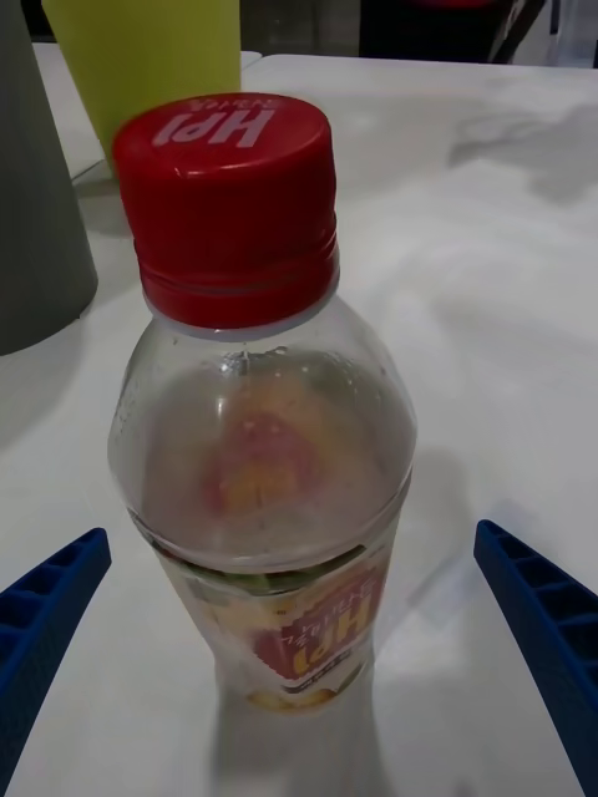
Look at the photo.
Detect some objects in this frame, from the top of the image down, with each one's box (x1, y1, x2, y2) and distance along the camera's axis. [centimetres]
1. gray cup: [0, 0, 97, 355]; 34.7 cm
2. yellow-green cup: [42, 0, 240, 161]; 43.7 cm
3. plastic bottle with red cap: [108, 93, 416, 712]; 8.4 cm

